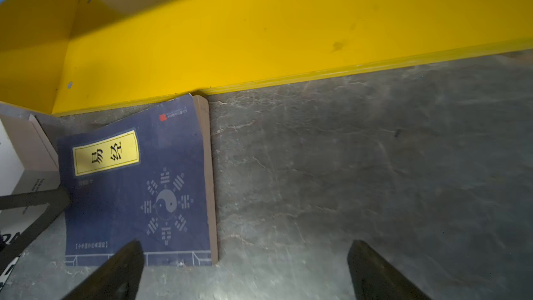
- the navy book sideways correction: Left: 104 millimetres
- axial distance tip to the navy book: 112 millimetres
